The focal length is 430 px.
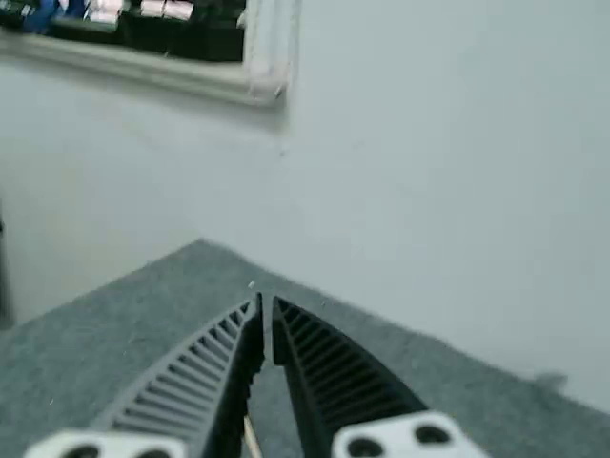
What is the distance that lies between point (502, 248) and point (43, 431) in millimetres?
481

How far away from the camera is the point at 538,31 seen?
0.40 meters

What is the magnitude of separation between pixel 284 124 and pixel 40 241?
33.61 inches

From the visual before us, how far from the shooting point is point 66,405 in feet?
1.27

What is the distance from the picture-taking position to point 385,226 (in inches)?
21.73

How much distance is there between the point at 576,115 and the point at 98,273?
969 mm

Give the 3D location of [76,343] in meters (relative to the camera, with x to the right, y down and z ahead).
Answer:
(-0.236, 0.116, 0.450)

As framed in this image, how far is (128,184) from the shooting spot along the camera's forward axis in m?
0.82

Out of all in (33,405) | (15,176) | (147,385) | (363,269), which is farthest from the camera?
(15,176)

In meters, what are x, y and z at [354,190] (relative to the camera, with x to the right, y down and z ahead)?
(0.066, -0.053, 0.558)

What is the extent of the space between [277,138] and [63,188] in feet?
2.00

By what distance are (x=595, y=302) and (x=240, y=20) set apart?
0.55 m

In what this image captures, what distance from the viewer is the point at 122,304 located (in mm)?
506

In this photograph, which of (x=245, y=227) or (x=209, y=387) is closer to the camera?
(x=209, y=387)

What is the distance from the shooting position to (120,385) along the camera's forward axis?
409 millimetres

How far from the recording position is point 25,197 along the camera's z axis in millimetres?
1066

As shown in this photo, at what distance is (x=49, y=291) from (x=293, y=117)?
0.99 metres

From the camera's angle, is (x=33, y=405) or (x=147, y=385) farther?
(x=33, y=405)

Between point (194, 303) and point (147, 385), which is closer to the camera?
point (147, 385)

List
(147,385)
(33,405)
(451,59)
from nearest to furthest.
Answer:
(147,385) < (33,405) < (451,59)

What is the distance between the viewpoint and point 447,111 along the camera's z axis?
18.16 inches

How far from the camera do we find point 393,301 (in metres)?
0.59

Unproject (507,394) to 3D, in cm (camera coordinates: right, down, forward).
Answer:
(21.5, 17.2, 45.5)
